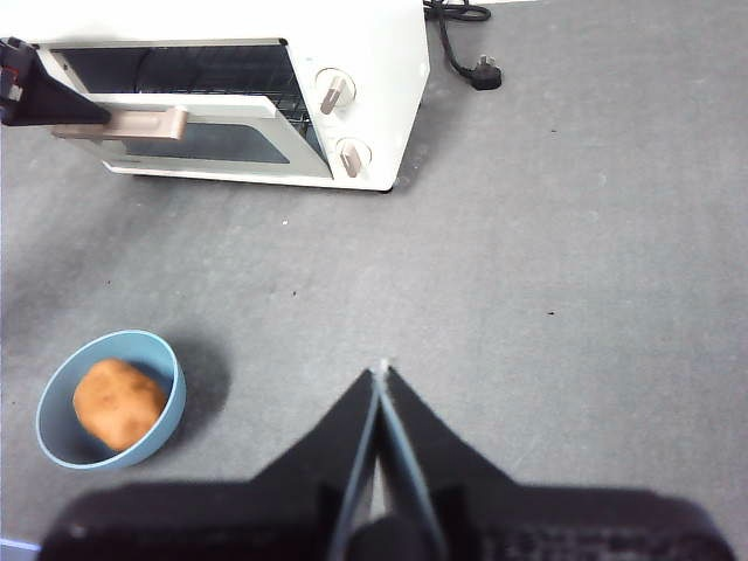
I need the width of the bowl. Roughly 11.9 centimetres.
Tell me the distance between the camera and the bowl. Roughly 47.5 centimetres.
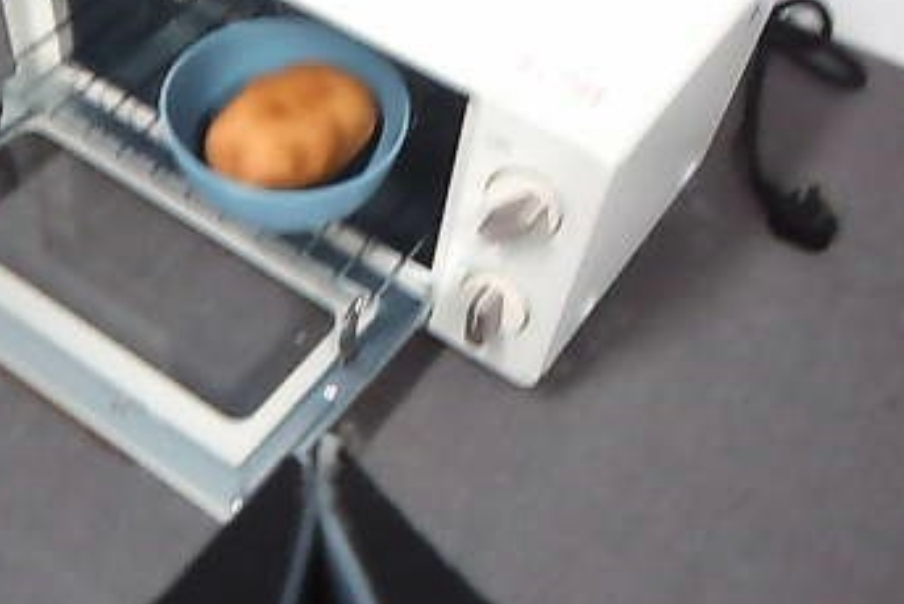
I need the width of the orange-brown potato. Roughly 8.3 centimetres.
Tell me the distance between the camera and the cream-white oven. Roughly 50.9 centimetres.
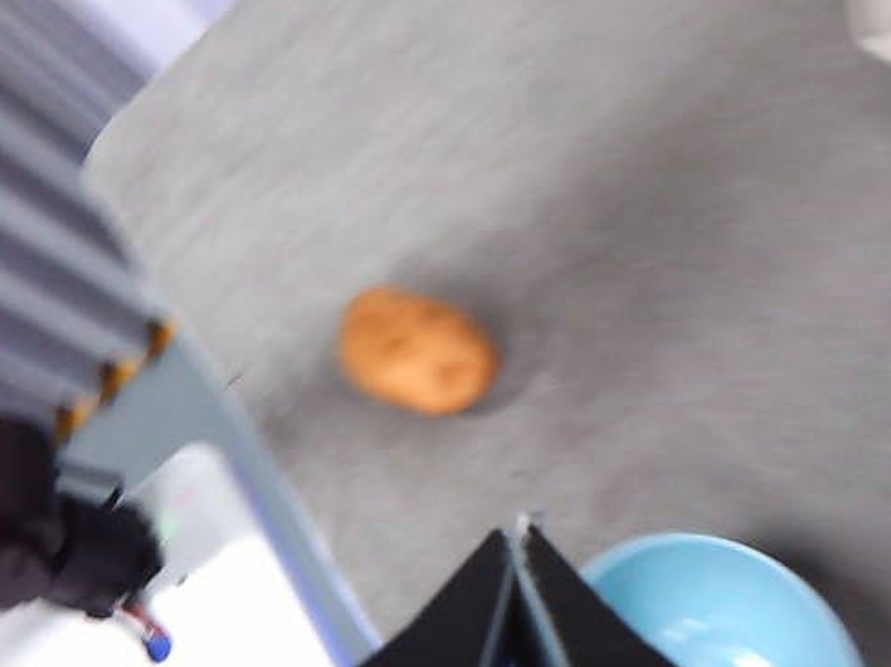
I need the width of the potato. Roughly 6.0 centimetres.
Tell me the distance between the camera and the potato. Roughly 42.2 centimetres.
